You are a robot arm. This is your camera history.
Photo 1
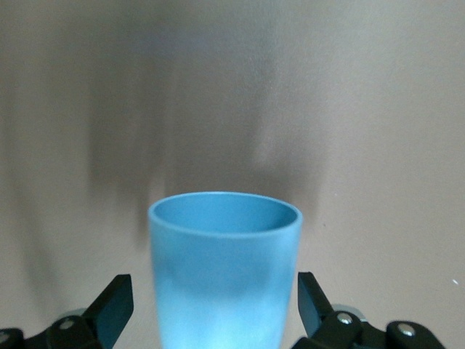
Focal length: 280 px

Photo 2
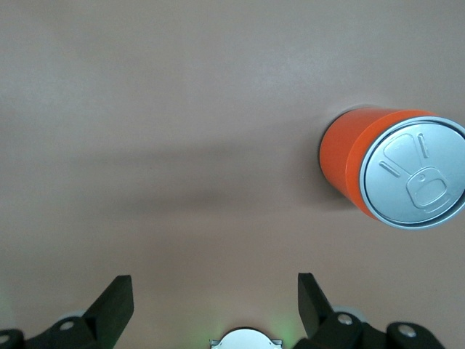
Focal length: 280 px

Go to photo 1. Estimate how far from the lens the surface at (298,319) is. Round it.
about 7 inches
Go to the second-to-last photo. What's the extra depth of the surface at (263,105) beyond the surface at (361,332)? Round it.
about 3 inches
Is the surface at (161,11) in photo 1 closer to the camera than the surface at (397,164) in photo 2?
yes
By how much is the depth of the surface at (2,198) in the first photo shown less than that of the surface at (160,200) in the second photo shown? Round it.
19 inches
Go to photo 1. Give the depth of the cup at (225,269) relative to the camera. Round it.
about 5 inches
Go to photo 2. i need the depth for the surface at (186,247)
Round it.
about 26 inches
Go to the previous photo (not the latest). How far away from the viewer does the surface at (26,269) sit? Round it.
about 7 inches
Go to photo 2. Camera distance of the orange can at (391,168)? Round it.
about 15 inches
